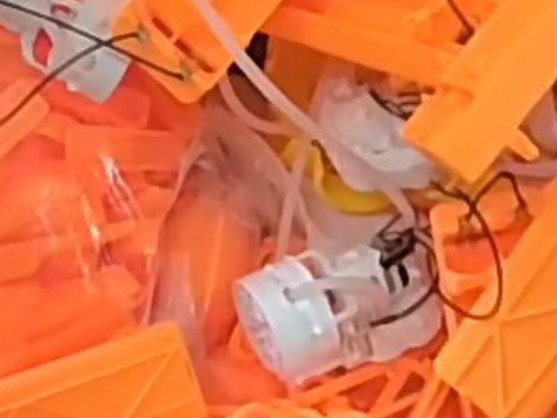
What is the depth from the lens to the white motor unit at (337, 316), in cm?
33.9
